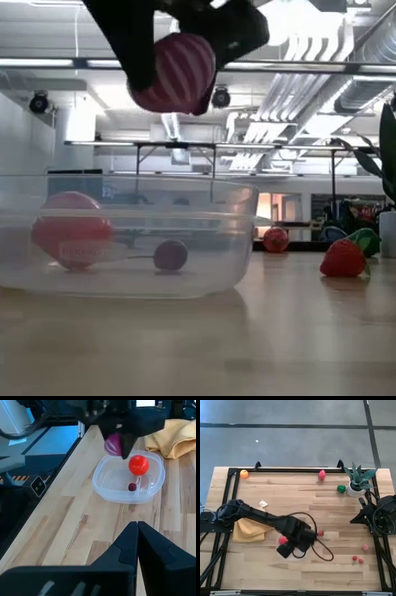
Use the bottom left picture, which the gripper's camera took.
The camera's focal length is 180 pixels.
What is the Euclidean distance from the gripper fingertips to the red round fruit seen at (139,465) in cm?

36.7 cm

